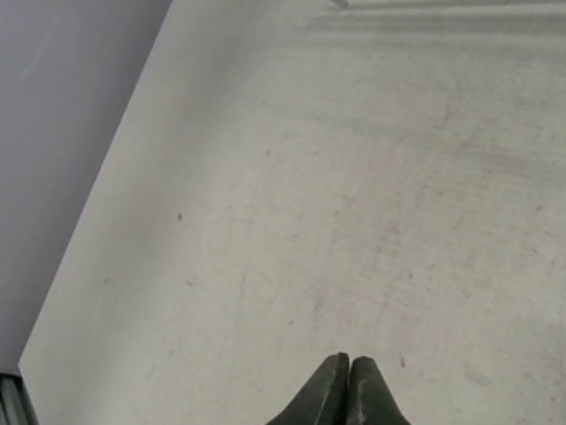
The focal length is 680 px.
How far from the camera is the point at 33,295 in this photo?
0.73 m

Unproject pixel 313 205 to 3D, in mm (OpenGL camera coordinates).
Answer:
(16, 3, -335)

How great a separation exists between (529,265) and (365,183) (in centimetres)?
10.9

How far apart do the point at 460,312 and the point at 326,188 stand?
0.12m

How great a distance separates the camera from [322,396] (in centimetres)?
11.4

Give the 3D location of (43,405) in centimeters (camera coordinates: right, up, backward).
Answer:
(-20.1, -16.4, -58.3)

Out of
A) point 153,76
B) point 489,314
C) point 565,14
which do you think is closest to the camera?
point 489,314

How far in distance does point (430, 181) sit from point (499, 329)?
0.08m

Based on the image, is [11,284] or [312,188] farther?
[11,284]

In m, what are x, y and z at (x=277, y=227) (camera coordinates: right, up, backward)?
(-0.002, -0.009, -0.357)

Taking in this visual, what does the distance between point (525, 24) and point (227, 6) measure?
0.34 m

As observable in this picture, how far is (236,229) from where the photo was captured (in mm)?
397

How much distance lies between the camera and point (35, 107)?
70.6 cm

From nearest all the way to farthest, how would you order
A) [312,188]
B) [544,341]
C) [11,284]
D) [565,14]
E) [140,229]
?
1. [544,341]
2. [565,14]
3. [312,188]
4. [140,229]
5. [11,284]

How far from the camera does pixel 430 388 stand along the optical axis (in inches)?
8.81

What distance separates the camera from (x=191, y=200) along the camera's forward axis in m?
0.47

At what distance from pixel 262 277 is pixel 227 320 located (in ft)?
0.11

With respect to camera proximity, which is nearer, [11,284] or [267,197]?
[267,197]

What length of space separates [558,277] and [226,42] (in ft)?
1.27

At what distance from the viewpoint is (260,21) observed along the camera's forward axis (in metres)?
0.49

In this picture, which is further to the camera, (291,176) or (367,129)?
(291,176)

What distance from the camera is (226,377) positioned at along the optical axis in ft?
1.13

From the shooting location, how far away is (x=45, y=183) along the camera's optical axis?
0.72 meters
